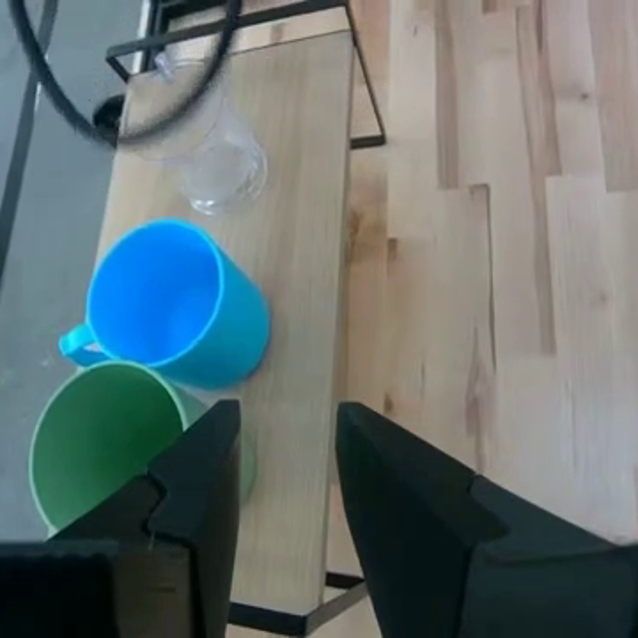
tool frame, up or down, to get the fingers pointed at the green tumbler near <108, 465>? Down.
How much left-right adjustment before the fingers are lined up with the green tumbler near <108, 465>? Left: 8.0 cm.
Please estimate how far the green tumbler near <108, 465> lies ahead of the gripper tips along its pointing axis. Roughly 17.1 cm.
